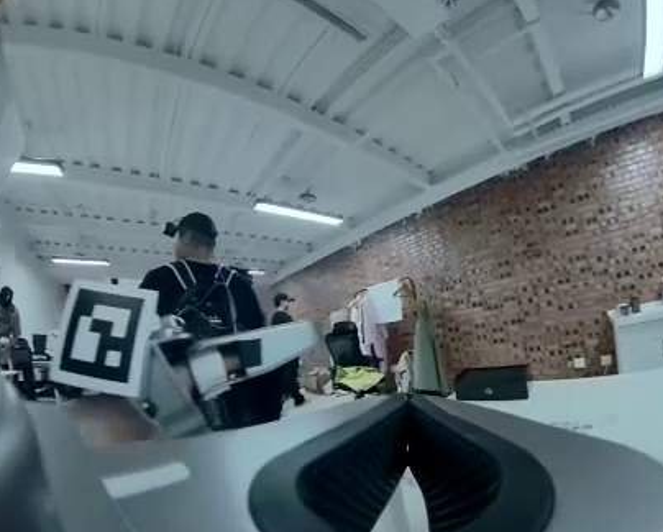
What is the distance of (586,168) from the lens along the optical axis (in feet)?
4.42

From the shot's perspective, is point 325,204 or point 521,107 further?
point 325,204

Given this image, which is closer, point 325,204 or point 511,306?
point 511,306

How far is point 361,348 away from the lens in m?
2.83

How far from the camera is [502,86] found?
149.5 centimetres

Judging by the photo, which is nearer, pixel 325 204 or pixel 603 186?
pixel 603 186

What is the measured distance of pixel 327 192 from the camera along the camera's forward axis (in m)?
3.38

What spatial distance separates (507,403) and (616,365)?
1860 mm

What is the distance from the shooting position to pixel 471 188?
2.37 m

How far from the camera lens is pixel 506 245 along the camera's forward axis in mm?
1998

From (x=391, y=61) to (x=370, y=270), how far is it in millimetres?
2694

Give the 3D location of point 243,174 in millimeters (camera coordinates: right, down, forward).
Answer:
(-1052, -1042, 2909)

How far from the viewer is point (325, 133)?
6.751ft

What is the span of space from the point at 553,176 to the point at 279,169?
2875 millimetres

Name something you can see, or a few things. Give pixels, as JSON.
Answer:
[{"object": "table", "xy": [639, 421]}]

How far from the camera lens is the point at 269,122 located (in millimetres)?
2134

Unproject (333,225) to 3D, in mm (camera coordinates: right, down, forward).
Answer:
(32, -714, 4475)

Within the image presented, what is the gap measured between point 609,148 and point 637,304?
4.636ft
